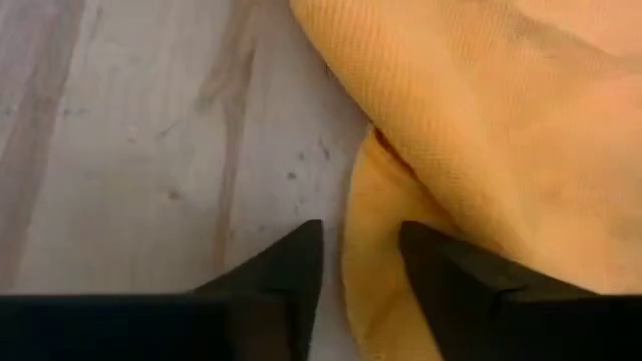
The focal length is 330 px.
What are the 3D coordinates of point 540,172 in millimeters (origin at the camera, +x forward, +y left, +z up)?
(108, -73, 3)

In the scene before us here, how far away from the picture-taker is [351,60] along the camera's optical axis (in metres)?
0.085

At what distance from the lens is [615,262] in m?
0.113

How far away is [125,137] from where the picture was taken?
88 mm

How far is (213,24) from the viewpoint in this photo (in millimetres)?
95

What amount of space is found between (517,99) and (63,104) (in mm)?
134

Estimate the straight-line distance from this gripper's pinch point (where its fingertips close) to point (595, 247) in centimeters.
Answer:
8.4

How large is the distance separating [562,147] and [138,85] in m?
0.136

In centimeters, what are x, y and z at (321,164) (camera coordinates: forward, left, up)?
(9.8, 0.0, 0.5)

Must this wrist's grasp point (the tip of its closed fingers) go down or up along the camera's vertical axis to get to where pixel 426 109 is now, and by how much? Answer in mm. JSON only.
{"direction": "up", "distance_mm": 38}

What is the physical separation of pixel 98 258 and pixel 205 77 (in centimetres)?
5.7

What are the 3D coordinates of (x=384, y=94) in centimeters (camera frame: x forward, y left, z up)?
(8.6, -1.7, 2.3)

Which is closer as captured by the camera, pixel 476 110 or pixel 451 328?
pixel 451 328

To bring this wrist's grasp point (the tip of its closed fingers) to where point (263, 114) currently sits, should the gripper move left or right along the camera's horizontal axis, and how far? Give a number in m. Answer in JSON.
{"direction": "left", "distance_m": 0.027}

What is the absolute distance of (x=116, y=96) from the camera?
0.088 metres

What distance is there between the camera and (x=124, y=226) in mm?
87

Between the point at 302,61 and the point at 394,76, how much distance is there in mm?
30

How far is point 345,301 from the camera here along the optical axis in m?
0.097

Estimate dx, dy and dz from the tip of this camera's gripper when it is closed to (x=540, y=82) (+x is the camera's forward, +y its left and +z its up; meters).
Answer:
(0.000, -0.064, 0.052)

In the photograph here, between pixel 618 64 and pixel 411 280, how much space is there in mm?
112

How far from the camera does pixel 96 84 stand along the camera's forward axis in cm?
8.6

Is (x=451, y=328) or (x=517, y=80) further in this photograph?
(x=517, y=80)

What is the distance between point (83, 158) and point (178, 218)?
1.11 inches

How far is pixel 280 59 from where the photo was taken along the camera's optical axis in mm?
98
